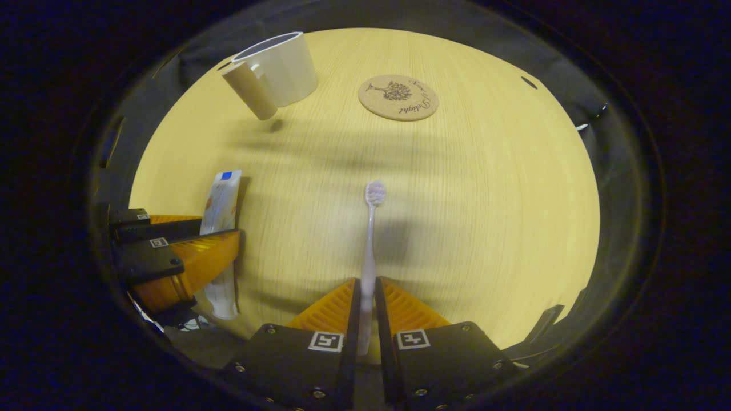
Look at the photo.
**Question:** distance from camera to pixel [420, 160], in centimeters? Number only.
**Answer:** 14.4

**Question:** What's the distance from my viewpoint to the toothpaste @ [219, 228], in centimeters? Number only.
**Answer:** 11.3

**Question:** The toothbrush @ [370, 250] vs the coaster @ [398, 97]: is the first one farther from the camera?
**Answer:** no

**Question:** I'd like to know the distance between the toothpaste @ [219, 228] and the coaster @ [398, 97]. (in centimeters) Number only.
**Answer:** 21.7

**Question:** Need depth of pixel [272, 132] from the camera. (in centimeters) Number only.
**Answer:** 15.2

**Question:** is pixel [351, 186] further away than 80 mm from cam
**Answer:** yes

